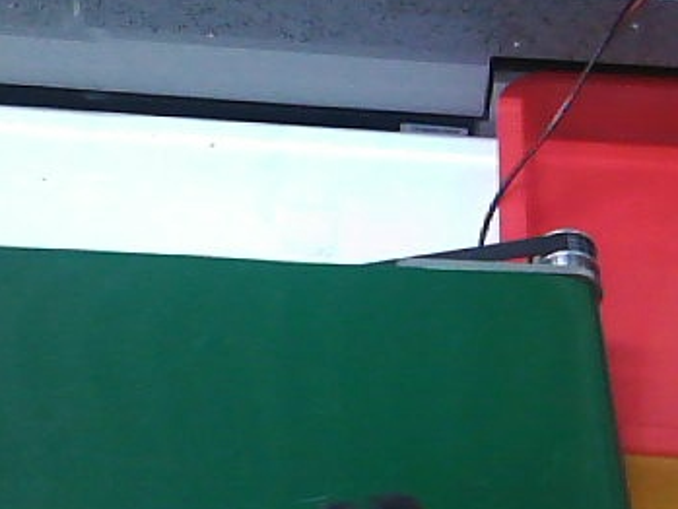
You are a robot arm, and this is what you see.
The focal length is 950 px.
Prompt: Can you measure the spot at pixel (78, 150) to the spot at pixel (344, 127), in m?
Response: Roughly 0.150 metres

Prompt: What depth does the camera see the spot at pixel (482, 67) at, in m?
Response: Roughly 0.531 metres

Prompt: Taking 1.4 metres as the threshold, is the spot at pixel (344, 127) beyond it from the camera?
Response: No

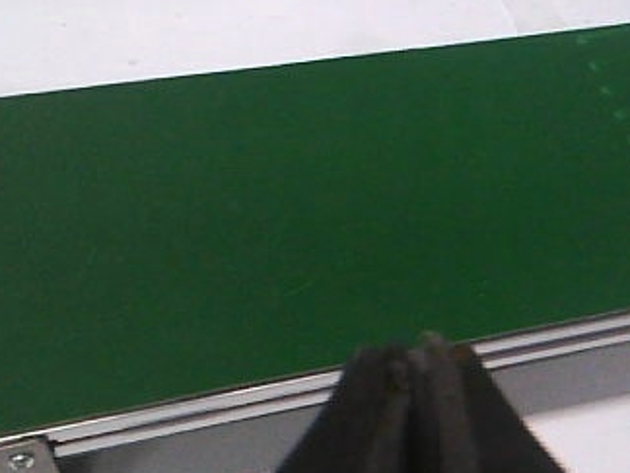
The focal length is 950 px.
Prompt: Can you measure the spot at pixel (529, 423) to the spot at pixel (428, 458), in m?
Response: Roughly 0.308 metres

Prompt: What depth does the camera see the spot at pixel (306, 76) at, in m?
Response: Roughly 0.409 metres

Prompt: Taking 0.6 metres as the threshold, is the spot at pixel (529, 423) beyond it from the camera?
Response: No

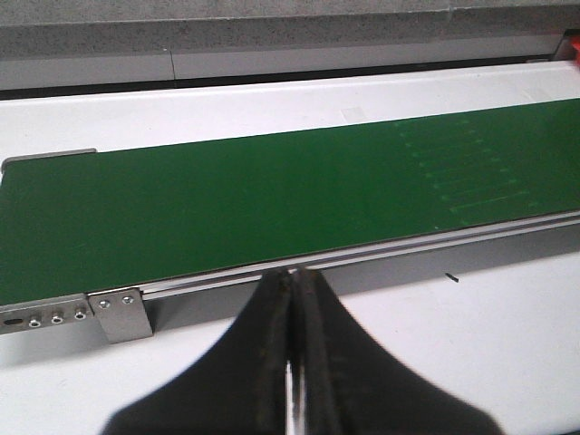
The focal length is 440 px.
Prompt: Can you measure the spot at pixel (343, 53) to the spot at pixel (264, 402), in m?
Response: Roughly 0.609 metres

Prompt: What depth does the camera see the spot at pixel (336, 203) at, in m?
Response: Roughly 0.379 metres

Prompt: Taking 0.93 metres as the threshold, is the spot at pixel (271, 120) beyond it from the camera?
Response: No

